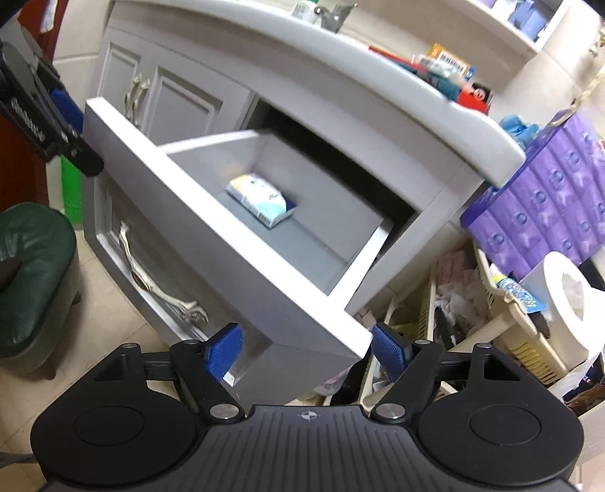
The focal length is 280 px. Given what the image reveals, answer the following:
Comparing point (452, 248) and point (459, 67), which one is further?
point (452, 248)

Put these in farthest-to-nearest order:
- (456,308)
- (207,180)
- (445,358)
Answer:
1. (456,308)
2. (207,180)
3. (445,358)

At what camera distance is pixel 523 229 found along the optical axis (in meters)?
0.442

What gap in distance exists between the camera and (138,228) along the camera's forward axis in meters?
0.196

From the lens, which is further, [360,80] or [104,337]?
[104,337]

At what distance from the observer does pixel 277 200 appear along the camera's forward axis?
43.4 cm

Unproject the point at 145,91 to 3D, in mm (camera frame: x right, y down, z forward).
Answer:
(-338, -352, 434)

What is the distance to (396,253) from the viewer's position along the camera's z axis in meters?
0.369

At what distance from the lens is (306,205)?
0.455m

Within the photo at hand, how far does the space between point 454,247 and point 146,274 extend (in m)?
0.734

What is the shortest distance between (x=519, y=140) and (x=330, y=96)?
534 millimetres

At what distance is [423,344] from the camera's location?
9.1 centimetres

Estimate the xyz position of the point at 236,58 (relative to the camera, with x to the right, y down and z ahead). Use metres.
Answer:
(-0.109, -0.302, 0.332)

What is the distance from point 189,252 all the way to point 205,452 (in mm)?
135

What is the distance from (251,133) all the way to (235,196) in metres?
0.103

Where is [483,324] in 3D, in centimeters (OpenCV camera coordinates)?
(35.7, 13.1, 48.7)

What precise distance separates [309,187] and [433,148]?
0.686ft

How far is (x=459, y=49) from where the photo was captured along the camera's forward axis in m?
0.496

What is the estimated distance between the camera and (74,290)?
48.8 centimetres

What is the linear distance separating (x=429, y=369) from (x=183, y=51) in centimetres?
55.7

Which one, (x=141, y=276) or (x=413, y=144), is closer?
(x=141, y=276)

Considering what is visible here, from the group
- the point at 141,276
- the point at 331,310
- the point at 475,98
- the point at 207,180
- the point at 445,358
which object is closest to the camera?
the point at 445,358

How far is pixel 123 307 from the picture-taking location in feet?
2.255
